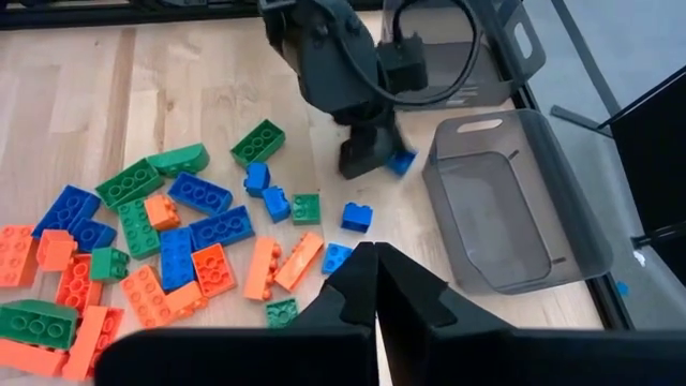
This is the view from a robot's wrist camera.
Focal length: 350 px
The side of the image the green block at (36, 321) must move toward to reach the blue block at (194, 192) is the right.
Toward the green block at (36, 321), the blue block at (194, 192) must move in the image in this vertical direction: down.
The answer for where the blue brick at (77, 203) is vertically in the image relative to the green block at (36, 321) is up.
To place the blue block at (194, 192) at the blue brick at (77, 203), the robot would have to move it horizontally to the left in the image.
